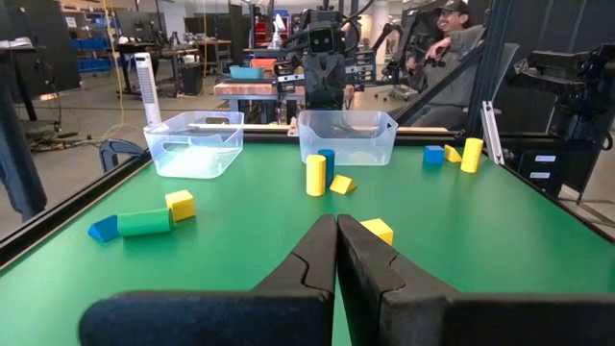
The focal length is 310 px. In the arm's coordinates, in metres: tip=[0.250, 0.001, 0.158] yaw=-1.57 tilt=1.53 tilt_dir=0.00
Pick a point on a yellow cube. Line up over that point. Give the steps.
Yellow cube: at (180, 200)
Going straight down, the gripper lands: below the picture
Gap right in the picture ~ -0.197 m
Gap up in the picture ~ 0.300 m
Picture right, in the arm's axes = (cos(yaw), sin(yaw)) = (cos(-1.57), sin(-1.57)) = (0.001, -1.000)
Picture up, in the arm's axes = (-sin(yaw), cos(yaw)) = (1.000, 0.001)
Move = gap right * picture right + gap up * picture up = -0.197 * (0.001, -1.000) + 0.300 * (1.000, 0.001) = (0.300, 0.197) m
New position = tip + move = (0.250, 0.001) + (0.300, 0.197) = (0.550, 0.198) m
Distance to move = sqrt(0.300**2 + 0.197**2) = 0.359 m
Lined up before the move (within 0.02 m)? 0.359 >= 0.02, so no
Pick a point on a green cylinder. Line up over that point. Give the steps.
Green cylinder: at (144, 222)
Going straight down, the gripper lands: below the picture
Gap right in the picture ~ -0.226 m
Gap up in the picture ~ 0.253 m
Picture right, in the arm's axes = (cos(yaw), sin(yaw)) = (cos(-1.57), sin(-1.57)) = (0.001, -1.000)
Picture up, in the arm's axes = (-sin(yaw), cos(yaw)) = (1.000, 0.001)
Move = gap right * picture right + gap up * picture up = -0.226 * (0.001, -1.000) + 0.253 * (1.000, 0.001) = (0.253, 0.226) m
New position = tip + move = (0.250, 0.001) + (0.253, 0.226) = (0.503, 0.227) m
Distance to move = sqrt(0.253**2 + 0.226**2) = 0.339 m
Lined up before the move (within 0.02 m)? 0.339 >= 0.02, so no
